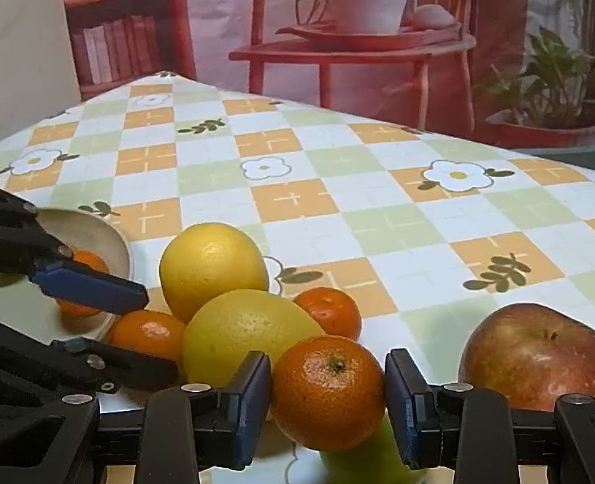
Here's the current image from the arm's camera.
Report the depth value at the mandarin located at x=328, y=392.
140 mm
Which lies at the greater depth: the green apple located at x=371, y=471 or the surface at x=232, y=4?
The surface at x=232, y=4
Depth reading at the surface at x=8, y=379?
152 mm
